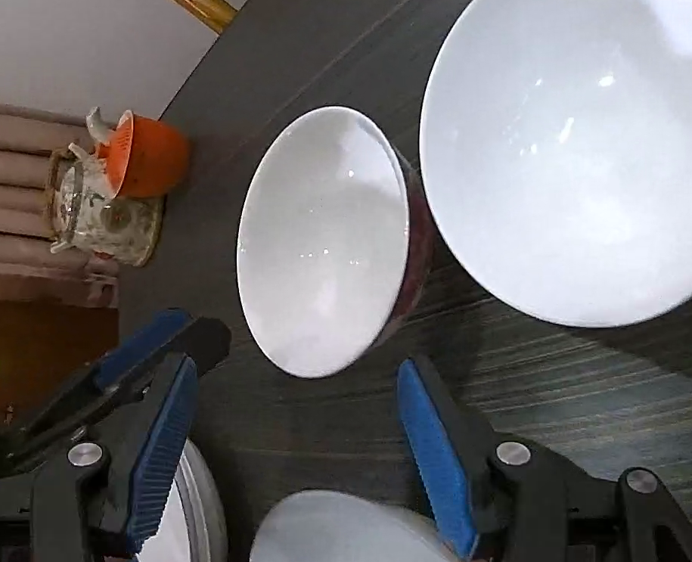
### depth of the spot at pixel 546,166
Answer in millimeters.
Around 145 mm.

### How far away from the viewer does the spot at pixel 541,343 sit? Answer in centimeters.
The camera is 16.6 cm from the spot at pixel 541,343.

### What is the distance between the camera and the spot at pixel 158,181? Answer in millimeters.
412 mm.

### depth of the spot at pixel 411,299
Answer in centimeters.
The spot at pixel 411,299 sits about 16.5 cm away.

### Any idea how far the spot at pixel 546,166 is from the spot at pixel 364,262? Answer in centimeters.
I get 9.9 cm.

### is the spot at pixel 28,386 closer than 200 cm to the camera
yes

